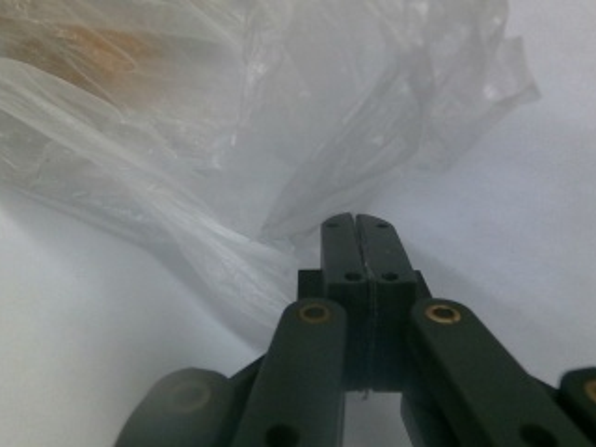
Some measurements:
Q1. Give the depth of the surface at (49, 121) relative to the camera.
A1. 14.9 centimeters

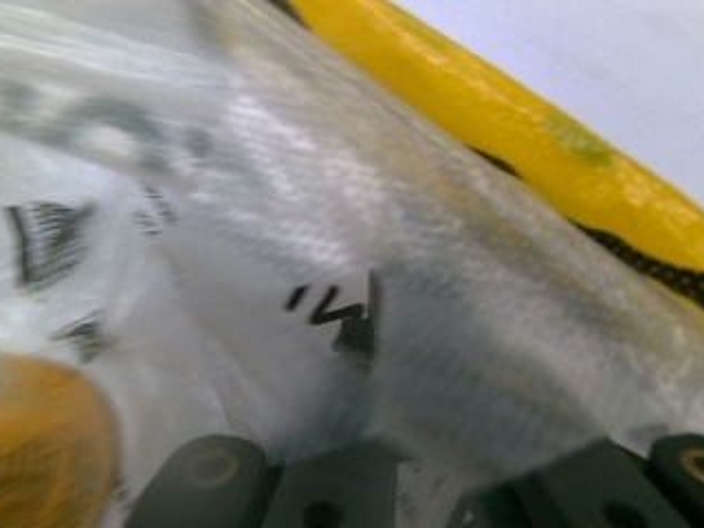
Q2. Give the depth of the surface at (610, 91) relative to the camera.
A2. 15.0 centimeters

